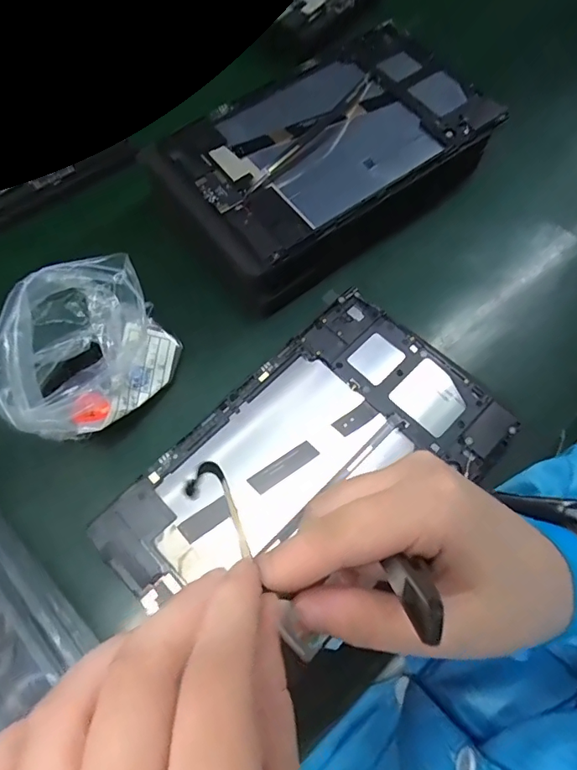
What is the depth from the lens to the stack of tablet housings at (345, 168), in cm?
38.1
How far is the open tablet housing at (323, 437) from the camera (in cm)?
29.4
